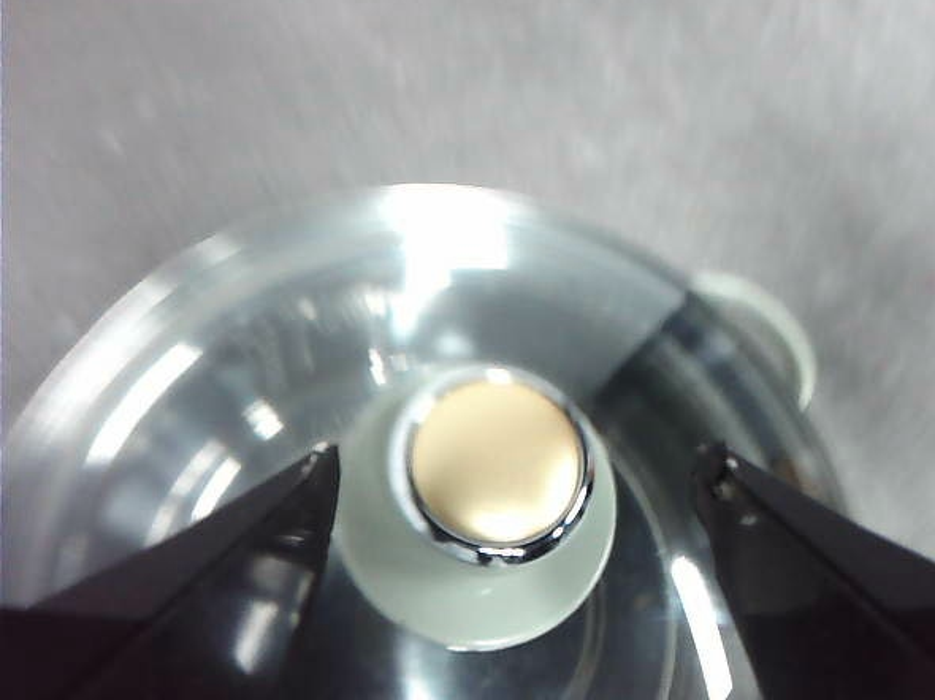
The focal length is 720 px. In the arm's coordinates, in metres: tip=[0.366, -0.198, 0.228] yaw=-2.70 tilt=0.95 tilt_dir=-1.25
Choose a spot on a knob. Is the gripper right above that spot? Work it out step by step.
Knob: at (495, 471)
Where the gripper would land: (500, 512)
Gap right in the picture ≈ -0.002 m
Gap up in the picture ≈ 0.008 m
Picture right, in the arm's axes = (cos(yaw), sin(yaw)) = (cos(-2.70), sin(-2.70)) = (-0.904, -0.427)
Picture up, in the arm's axes = (-sin(yaw), cos(yaw)) = (0.427, -0.904)
Move = gap right × picture right + gap up × picture up = -0.002 × (-0.904, -0.427) + 0.008 × (0.427, -0.904) = (0.005, -0.006) m
Target = tip + move = (0.366, -0.198) + (0.005, -0.006) = (0.371, -0.204) m
Distance to move = √(0.005² + (-0.006)²) = 0.008 m
Lined up (within 0.02 m)? 0.008 < 0.02, so yes
